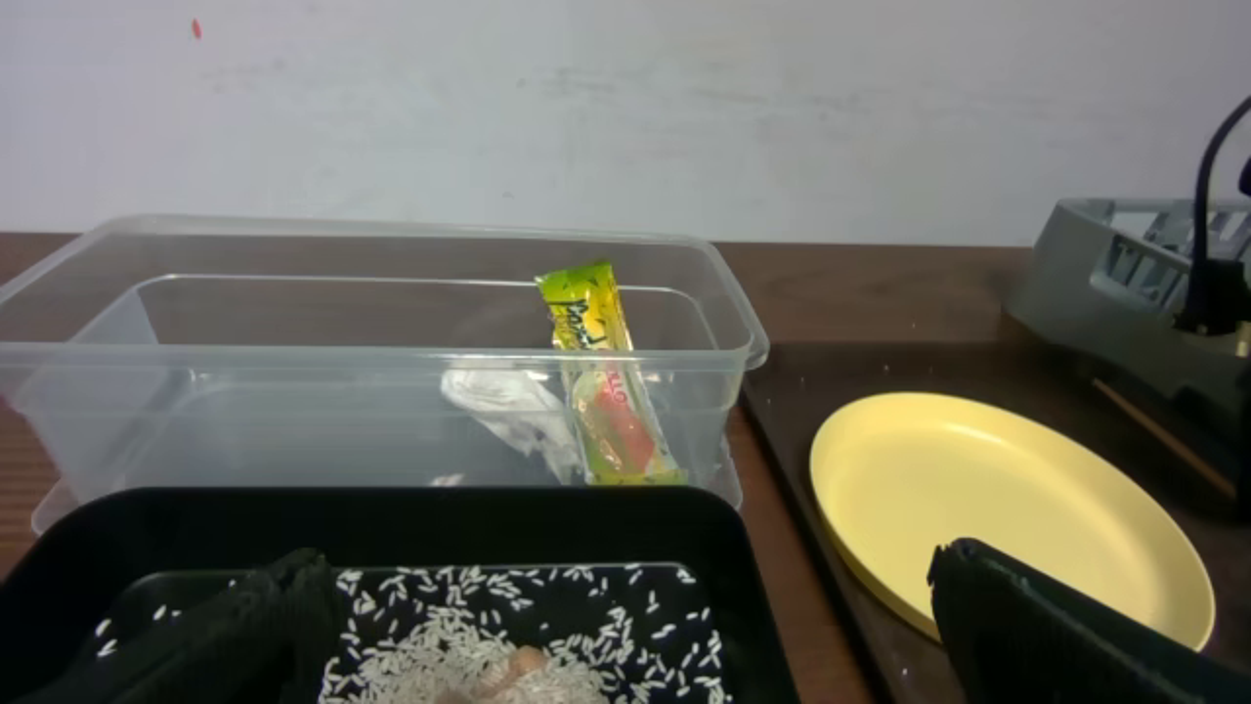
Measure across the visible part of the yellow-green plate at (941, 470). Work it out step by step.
Real size ≈ 17.5 cm
Opposite edges: (821, 510), (1178, 526)
Size in pixels = √((1178 − 821)² + (526 − 510)²) = 357 px
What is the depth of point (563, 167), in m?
0.572
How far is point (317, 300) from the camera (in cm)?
36.0
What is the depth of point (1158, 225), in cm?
56.8
